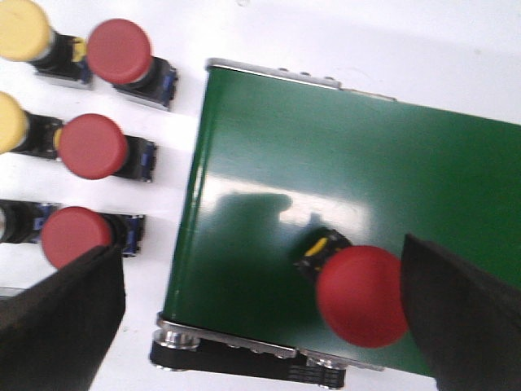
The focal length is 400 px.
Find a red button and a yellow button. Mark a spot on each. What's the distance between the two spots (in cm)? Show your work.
Red button: at (118, 45), depth ≈ 23.1 cm
Yellow button: at (13, 120), depth ≈ 22.9 cm
Difference in the image plane ≈ 7.3 cm
Depth difference = 23.1 - 22.9 = 0.2 cm
Distance = √(difference in the image plane² + depth difference²) = √(7.3² + 0.2²) = 7.3 cm
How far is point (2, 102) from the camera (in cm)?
22.8
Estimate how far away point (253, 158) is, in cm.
23.2
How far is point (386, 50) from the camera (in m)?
0.308
